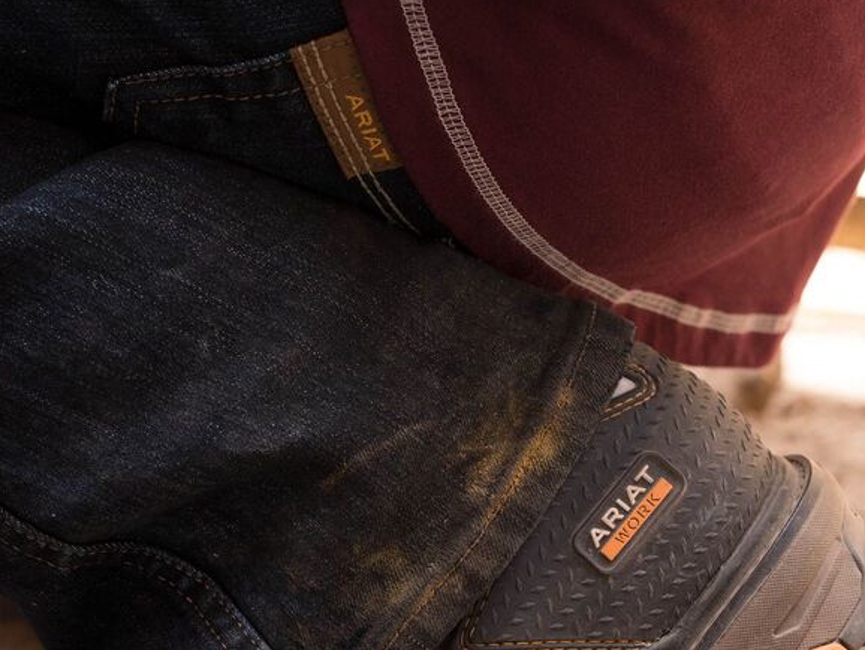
What is the Euclidean distance between the point at x=532, y=95 and the ariat jeans label located at x=344, y=105, in millimetres?
Answer:
Straight line: 46 mm.
What is the Euclidean distance between the point at x=672, y=445 and the point at x=454, y=532, in millimetres?
Answer:
Straight line: 71 mm.
What's the camera's distance to the ariat jeans label located at x=344, y=105, in millimetres?
Answer:
It's about 582 mm away.
For this image, determine the depth of the point at x=532, y=95. (Unit: millimetres)
Answer:
576 mm from the camera.
Need depth of the point at x=672, y=445 from the camera. (Unit: millimetres)
Answer:
Estimated at 647 mm.
